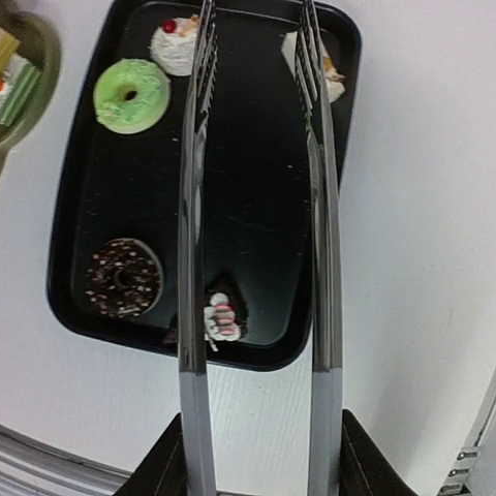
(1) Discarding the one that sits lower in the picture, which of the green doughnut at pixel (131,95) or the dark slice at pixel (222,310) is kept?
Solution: the green doughnut
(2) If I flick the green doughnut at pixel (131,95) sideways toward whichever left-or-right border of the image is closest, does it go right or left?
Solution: left
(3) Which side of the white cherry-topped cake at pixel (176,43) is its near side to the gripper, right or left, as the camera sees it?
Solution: right
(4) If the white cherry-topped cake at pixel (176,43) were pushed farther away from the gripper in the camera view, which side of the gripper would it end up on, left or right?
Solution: left
